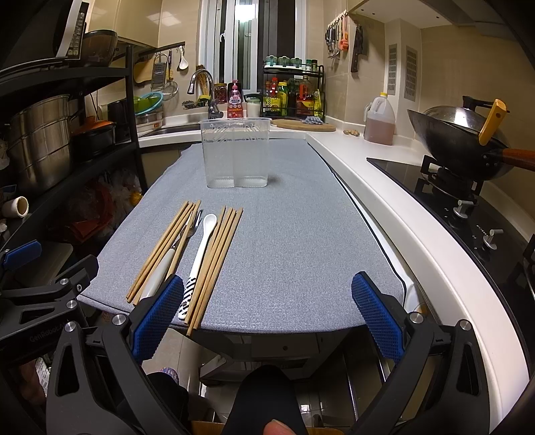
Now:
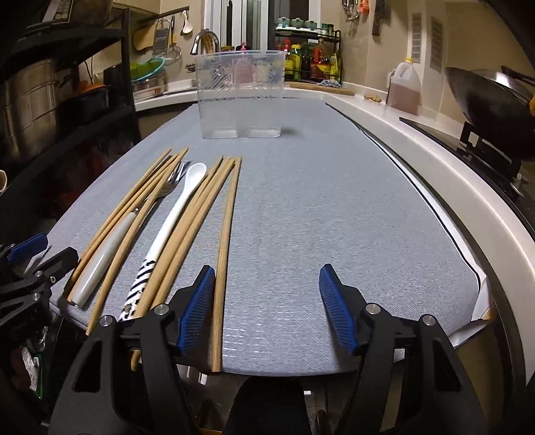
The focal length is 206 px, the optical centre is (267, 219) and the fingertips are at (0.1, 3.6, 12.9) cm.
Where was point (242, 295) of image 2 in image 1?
[245, 293]
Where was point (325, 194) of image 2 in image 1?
[295, 234]
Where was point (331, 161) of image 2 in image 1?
[303, 207]
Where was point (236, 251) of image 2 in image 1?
[240, 271]
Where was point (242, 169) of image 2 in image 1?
[241, 218]
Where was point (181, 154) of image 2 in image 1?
[197, 205]
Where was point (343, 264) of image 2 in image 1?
[301, 277]
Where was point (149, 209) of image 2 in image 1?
[183, 246]
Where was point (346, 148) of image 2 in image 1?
[317, 194]
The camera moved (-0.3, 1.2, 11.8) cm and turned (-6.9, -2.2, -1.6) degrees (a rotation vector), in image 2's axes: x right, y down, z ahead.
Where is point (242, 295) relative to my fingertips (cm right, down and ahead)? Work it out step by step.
In image 1: (245, 293)
Lens distortion: too large to triangulate
Estimated depth ≈ 11.7 cm
Right of the camera ≈ -1.5 cm
Down from the camera ≈ 4.6 cm
Offset = (right, down, depth) − fingertips = (-1.5, 4.6, 11.7) − (0.1, 3.6, 12.9) = (-1.6, 1.0, -1.2) cm
Would the fingertips close on that exact spot? yes
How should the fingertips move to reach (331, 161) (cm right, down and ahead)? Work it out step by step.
In image 1: (303, 207)
Lens distortion: too large to triangulate
Estimated depth ≈ 26.3 cm
Right of the camera ≈ 8.7 cm
Down from the camera ≈ -7.9 cm
Offset = (right, down, depth) − fingertips = (8.7, -7.9, 26.3) − (0.1, 3.6, 12.9) = (8.6, -11.5, 13.4) cm
Would the fingertips close on that exact spot? no
